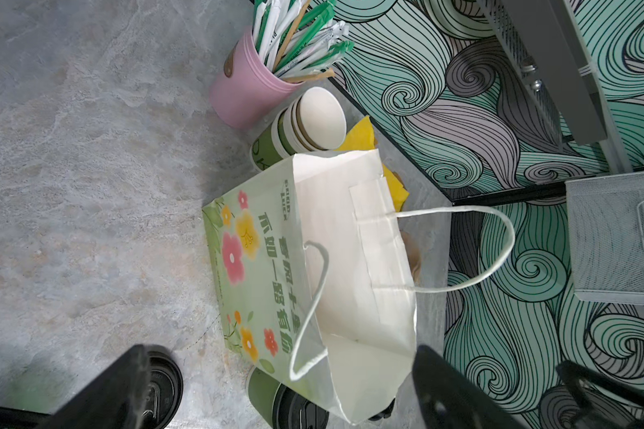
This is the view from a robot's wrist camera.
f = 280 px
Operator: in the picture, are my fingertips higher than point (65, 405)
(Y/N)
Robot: Y
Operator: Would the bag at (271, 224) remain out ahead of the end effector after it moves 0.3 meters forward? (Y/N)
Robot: N
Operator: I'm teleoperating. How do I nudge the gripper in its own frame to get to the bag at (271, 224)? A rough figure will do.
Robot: left by 0.01 meters, down by 0.06 meters and forward by 0.17 meters
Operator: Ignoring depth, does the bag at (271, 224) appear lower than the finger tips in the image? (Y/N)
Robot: N
